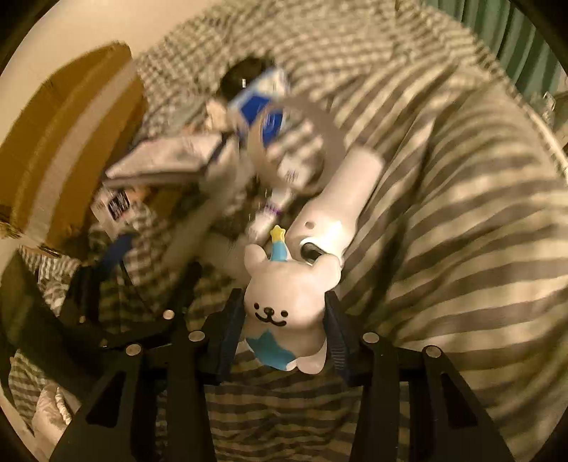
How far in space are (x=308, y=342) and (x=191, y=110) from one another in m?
0.322

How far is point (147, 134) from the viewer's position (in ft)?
0.829

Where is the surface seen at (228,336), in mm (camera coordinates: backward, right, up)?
(-79, -21, -39)

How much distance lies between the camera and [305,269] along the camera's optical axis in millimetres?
104

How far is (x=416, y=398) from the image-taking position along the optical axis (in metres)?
0.048

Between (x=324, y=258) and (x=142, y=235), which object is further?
(x=142, y=235)

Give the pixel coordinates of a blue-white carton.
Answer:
(262, 99)

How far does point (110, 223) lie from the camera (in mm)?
189

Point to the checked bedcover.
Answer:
(461,248)

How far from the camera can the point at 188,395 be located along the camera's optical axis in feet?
0.150

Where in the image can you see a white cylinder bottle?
(341, 210)

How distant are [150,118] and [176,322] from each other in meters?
0.331

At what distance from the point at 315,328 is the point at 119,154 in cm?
31.8

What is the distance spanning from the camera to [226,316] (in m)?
0.088

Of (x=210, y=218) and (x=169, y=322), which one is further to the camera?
(x=210, y=218)

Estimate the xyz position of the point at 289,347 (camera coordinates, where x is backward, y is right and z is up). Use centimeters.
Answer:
(-9.7, 0.3, -5.3)

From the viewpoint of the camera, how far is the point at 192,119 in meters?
0.253

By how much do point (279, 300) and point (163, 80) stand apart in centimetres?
44.0

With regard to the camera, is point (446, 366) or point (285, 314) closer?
point (446, 366)

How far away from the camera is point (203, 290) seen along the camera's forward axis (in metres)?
0.178
